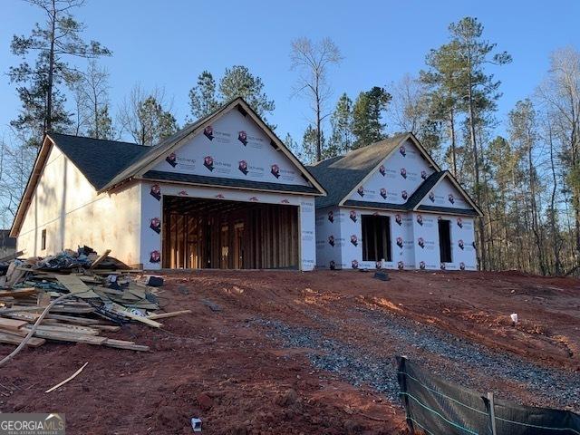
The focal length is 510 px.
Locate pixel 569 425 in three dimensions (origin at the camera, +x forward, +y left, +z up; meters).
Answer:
(3.80, -2.06, -1.54)

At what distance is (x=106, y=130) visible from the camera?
135 ft

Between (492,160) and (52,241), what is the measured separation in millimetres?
39778

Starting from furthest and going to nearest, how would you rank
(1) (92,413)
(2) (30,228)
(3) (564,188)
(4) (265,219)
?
(3) (564,188) → (2) (30,228) → (4) (265,219) → (1) (92,413)

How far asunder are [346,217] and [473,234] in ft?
26.7

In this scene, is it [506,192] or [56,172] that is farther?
[506,192]

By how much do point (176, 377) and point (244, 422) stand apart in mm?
1868

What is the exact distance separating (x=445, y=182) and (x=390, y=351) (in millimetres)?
18391

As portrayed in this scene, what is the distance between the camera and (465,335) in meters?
12.1

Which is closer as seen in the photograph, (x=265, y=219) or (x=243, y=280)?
(x=243, y=280)

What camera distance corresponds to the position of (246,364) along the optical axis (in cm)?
767

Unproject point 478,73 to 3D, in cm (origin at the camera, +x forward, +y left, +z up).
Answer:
(3991, -1465, 1114)

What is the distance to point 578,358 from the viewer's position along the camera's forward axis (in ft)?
37.1

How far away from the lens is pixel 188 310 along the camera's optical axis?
11.1 metres

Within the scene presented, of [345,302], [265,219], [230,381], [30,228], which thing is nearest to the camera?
[230,381]

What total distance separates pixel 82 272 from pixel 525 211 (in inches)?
1737

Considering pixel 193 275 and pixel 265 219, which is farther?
pixel 265 219

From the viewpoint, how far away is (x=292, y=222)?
21531 millimetres

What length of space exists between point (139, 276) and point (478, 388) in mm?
9941

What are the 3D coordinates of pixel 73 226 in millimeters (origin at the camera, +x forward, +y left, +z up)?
(21812, 9160, -365)

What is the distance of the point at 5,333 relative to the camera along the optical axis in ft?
27.8

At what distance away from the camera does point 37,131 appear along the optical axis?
34.8 metres

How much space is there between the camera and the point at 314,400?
6254 millimetres
